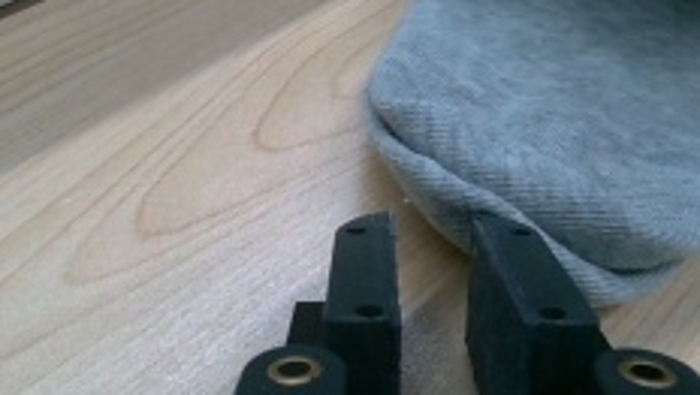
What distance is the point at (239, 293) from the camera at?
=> 11.7 centimeters
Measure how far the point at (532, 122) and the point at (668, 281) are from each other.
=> 4.0 centimeters
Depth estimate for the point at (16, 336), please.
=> 11.3 centimeters
